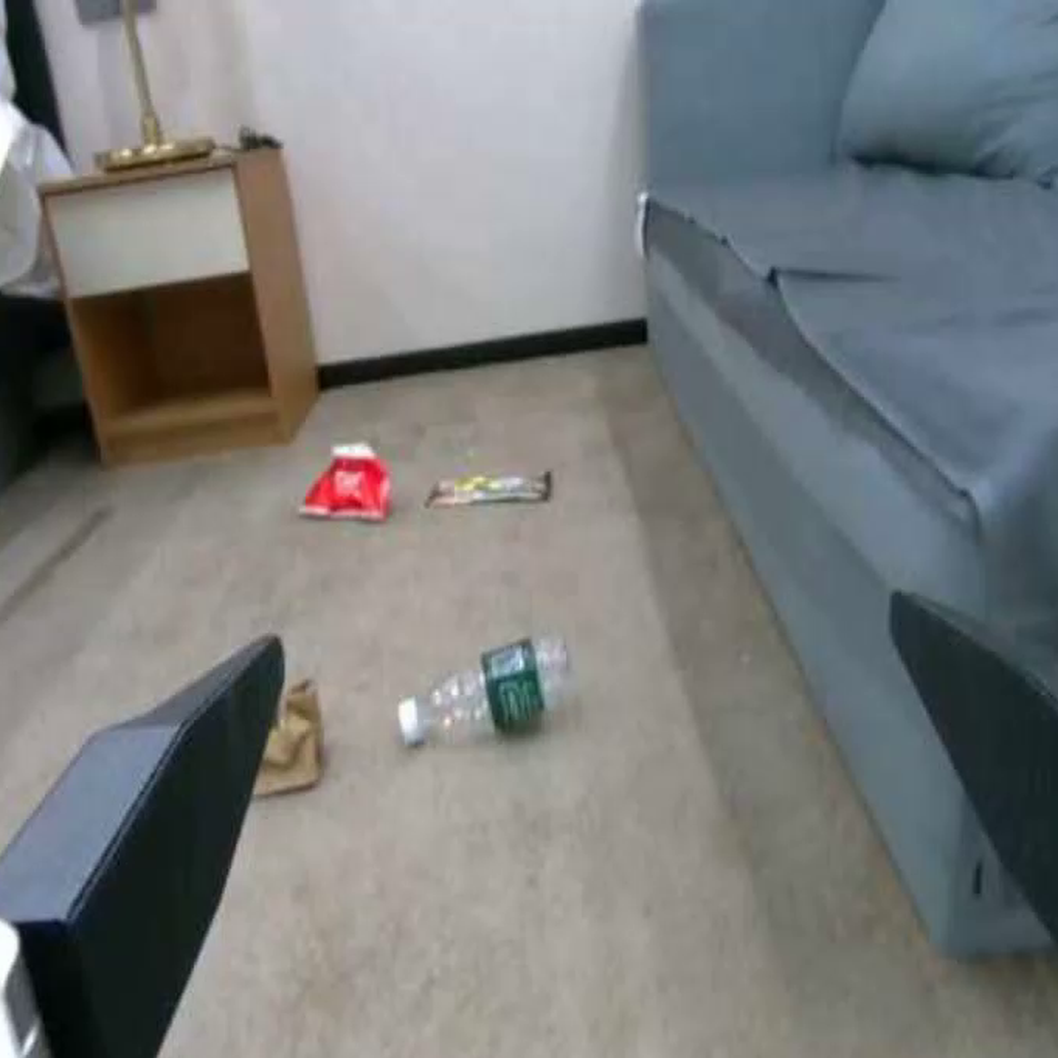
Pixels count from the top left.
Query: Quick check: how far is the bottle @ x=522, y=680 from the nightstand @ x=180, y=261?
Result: roughly 112.5 centimeters
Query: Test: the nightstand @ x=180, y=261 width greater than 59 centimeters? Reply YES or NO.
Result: NO
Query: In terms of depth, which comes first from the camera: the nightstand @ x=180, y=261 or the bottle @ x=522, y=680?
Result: the bottle
